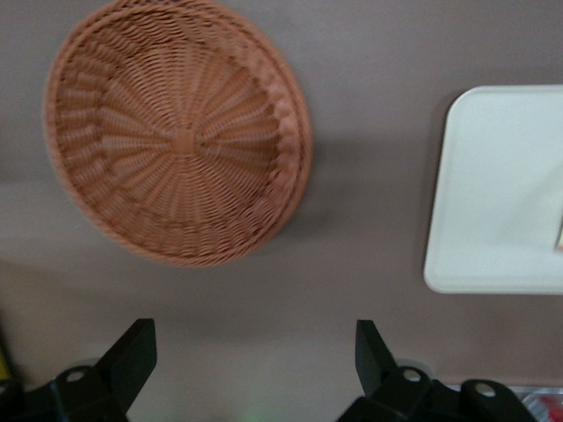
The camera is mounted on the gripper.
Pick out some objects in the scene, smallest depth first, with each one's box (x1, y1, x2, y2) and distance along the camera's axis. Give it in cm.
- brown wicker basket: [45, 0, 312, 266], 40.6 cm
- white plastic tray: [424, 85, 563, 294], 43.0 cm

